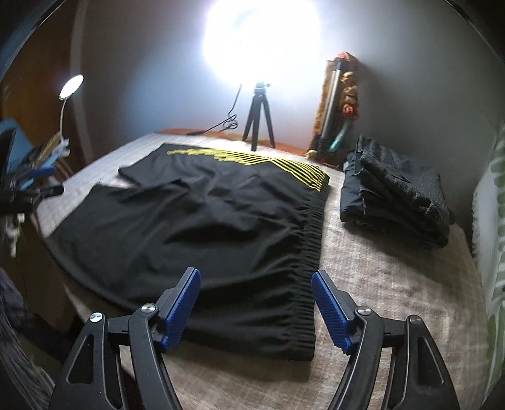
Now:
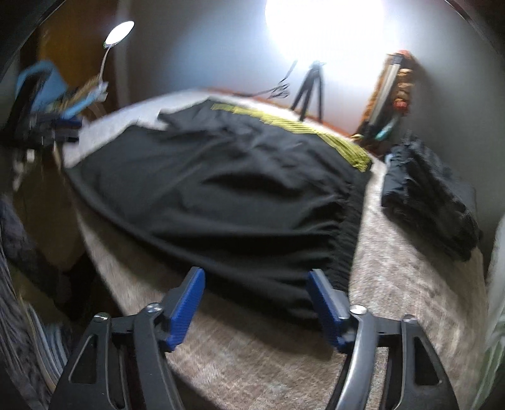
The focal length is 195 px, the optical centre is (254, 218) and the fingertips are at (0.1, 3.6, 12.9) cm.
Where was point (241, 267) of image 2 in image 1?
[211, 317]
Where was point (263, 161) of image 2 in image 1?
[217, 208]
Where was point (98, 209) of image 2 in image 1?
[81, 280]
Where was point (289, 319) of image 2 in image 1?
[261, 355]
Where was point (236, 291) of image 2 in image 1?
[210, 339]
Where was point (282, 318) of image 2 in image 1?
[254, 355]
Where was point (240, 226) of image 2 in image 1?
[204, 280]
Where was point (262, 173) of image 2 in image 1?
[218, 222]
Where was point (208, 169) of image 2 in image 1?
[169, 227]
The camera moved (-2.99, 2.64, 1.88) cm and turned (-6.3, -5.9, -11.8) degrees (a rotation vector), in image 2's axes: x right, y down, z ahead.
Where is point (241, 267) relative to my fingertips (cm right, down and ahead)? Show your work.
Same point in image 1: (211, 317)
Lens distortion: too large to triangulate
Estimated depth ~ 16.9 cm
Right of the camera = (x - centre x) * depth / focal length = (241 - 254) * 16.9 / 195 = -1.1 cm
Down from the camera = (y - centre y) * depth / focal length = (267 - 218) * 16.9 / 195 = 4.2 cm
From the fingertips = (right, down, depth) - fingertips = (-1.1, 4.2, 16.9) - (0.1, 3.6, 12.9) = (-1.2, 0.6, 4.0) cm
Between the fingers? no
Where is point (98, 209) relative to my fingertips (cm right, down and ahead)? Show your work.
Same point in image 1: (81, 280)
Lens distortion: too large to triangulate
Estimated depth ~ 18.0 cm
Right of the camera ~ -18.7 cm
Down from the camera ~ -1.1 cm
From the fingertips = (right, down, depth) - fingertips = (-18.7, -1.1, 18.0) - (0.1, 3.6, 12.9) = (-18.8, -4.7, 5.1) cm
Between the fingers? no
